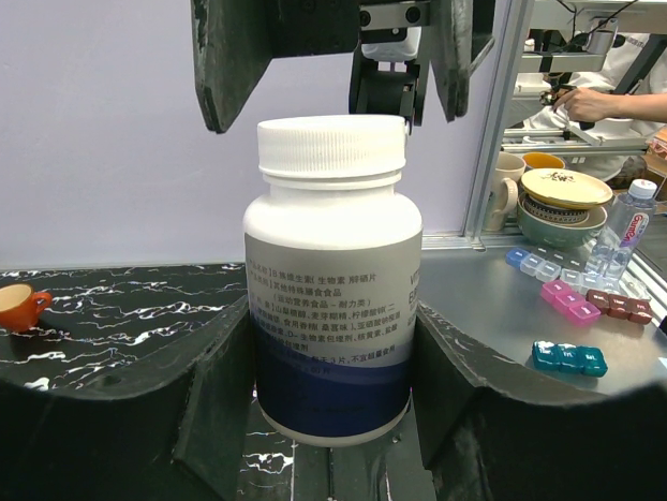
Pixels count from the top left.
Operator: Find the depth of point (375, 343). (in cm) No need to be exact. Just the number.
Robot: 11
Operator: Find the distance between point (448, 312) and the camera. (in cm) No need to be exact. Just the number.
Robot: 66
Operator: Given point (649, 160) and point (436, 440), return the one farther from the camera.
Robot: point (649, 160)
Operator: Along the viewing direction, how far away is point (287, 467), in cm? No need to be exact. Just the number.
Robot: 46
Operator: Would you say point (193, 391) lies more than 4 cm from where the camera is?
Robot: yes
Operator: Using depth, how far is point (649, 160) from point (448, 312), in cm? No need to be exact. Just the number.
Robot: 101
